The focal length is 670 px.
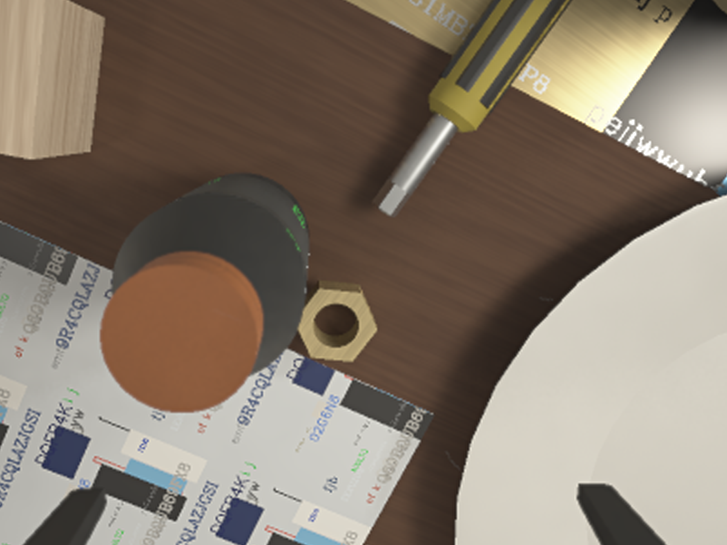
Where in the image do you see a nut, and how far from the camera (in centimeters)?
(336,343), 24.3 centimeters

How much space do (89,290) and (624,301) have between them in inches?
7.60

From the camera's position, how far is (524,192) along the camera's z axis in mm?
244

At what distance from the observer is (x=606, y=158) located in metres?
0.243

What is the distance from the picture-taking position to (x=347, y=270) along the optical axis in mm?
246

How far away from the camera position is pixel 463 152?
23.9 cm

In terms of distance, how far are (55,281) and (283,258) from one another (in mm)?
125

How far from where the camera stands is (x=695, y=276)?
0.242 metres

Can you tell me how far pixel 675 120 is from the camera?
244mm

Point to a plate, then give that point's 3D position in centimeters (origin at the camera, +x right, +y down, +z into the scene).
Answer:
[722, 410], at (14.1, 5.4, 26.4)

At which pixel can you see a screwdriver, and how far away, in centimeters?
(486, 66), 21.4 centimeters

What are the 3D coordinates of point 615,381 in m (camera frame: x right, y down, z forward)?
(0.095, 0.041, 0.254)

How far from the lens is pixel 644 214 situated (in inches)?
9.80

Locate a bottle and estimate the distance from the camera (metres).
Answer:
[205, 294], 0.125 metres

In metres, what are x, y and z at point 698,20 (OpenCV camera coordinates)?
(0.117, -0.088, 0.237)

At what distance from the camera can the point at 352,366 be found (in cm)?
25.4
